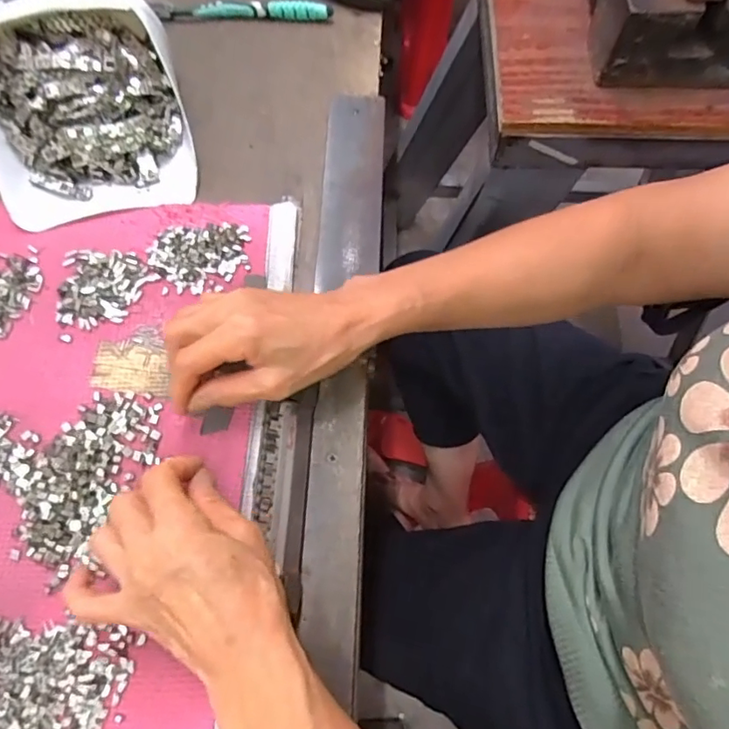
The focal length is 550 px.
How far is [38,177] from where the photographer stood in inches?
17.26

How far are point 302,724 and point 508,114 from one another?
51.2 centimetres

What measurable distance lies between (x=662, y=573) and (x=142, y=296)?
376 millimetres

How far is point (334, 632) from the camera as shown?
0.348 meters

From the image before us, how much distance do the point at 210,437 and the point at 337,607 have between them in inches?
5.41

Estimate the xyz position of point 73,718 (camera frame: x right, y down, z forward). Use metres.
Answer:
(-0.166, 0.201, 0.317)

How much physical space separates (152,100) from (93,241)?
0.433ft

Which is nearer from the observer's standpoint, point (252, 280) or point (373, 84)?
point (252, 280)

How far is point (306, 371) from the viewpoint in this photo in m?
0.336

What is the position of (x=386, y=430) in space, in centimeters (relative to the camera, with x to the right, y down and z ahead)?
(4.1, 12.4, 105.9)

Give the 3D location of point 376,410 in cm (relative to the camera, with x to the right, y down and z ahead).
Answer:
(2.1, 8.9, 109.9)

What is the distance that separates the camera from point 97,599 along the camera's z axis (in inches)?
11.78

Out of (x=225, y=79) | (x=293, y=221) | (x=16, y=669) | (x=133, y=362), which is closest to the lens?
(x=16, y=669)

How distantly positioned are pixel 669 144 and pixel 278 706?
58.5 centimetres

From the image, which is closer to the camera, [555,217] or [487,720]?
[555,217]

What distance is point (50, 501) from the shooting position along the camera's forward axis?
0.352 metres

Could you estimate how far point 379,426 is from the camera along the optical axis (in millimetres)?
1058

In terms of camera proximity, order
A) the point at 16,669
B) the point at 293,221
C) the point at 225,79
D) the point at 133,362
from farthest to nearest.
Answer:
1. the point at 225,79
2. the point at 293,221
3. the point at 133,362
4. the point at 16,669

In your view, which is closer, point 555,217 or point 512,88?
point 555,217

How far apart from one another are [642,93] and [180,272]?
18.53 inches

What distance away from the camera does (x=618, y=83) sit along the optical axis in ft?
1.753

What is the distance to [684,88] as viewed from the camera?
21.07 inches

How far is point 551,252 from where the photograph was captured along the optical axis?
36.1cm
